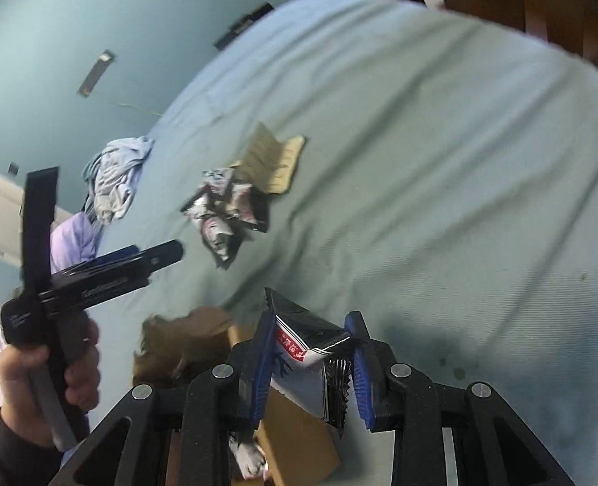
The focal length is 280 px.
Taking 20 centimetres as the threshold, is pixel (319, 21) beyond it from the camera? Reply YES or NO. YES
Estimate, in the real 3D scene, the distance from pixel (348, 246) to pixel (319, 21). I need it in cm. 51.3 centimetres
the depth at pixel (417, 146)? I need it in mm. 218 millimetres
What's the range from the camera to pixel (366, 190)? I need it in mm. 234 millimetres
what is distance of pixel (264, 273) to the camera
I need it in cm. 27.0 centimetres
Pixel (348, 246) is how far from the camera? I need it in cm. 22.6 centimetres
